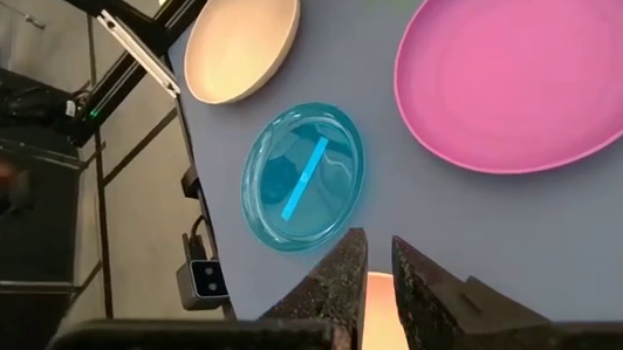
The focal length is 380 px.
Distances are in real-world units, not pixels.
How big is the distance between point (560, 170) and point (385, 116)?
0.153 meters

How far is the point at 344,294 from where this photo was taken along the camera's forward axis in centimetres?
6.7

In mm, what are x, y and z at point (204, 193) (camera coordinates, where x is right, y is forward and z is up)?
(-133, 482, -23)

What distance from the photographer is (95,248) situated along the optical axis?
2.278 m

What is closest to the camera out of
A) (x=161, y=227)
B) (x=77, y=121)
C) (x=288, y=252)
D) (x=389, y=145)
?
(x=389, y=145)

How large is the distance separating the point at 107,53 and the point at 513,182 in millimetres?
3151

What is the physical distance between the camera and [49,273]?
2.228 m

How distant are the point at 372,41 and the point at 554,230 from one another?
0.245 meters

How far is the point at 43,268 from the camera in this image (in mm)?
2220

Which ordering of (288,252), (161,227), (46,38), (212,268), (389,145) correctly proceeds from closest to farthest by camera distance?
(389,145) < (288,252) < (212,268) < (161,227) < (46,38)

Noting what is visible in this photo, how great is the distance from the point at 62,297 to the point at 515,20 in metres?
2.635

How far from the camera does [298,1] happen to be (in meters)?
0.432

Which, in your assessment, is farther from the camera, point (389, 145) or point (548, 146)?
point (389, 145)

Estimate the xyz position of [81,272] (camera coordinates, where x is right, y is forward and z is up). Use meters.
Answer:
(-1.351, 2.302, -0.573)

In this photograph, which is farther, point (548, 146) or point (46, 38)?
point (46, 38)

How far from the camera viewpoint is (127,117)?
2495 millimetres

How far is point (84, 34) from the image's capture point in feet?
10.276

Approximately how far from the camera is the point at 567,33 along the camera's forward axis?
270 mm

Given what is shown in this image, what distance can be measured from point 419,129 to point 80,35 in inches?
143.03

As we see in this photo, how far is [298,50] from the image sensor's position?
0.450 m

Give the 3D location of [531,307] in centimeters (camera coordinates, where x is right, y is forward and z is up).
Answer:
(14.9, 24.6, -9.0)

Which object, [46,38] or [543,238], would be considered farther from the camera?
[46,38]

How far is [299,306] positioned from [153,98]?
252.1 cm
